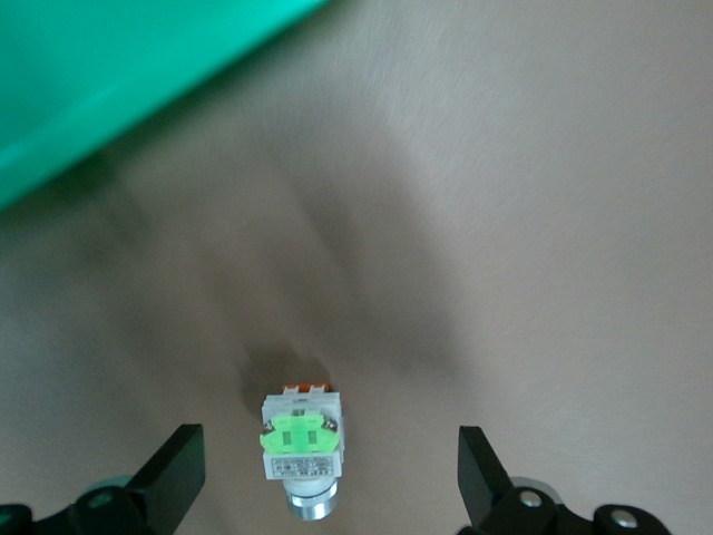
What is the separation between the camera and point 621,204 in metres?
0.196

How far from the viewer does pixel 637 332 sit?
21.6cm

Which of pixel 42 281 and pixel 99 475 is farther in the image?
pixel 99 475

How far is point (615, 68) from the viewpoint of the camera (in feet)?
0.586

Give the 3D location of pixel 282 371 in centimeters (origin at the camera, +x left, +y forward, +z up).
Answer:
(4.1, 22.6, -5.2)

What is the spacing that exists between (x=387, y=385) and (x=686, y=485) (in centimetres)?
18.4

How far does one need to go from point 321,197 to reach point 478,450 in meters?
0.123

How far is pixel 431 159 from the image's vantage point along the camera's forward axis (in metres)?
0.191

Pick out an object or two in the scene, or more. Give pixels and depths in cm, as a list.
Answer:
- green button [299, 445]: 19.6 cm

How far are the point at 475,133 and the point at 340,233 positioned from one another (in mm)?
74

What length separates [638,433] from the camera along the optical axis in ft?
0.772

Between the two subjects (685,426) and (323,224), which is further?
(685,426)

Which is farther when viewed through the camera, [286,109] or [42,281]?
[42,281]

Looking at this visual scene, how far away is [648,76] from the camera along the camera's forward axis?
7.06 inches

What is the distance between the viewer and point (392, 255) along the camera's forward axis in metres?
0.205

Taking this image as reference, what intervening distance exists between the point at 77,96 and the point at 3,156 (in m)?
0.038

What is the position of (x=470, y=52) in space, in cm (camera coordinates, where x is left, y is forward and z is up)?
(-4.6, 17.8, 9.1)

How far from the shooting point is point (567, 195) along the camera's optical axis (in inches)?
7.69
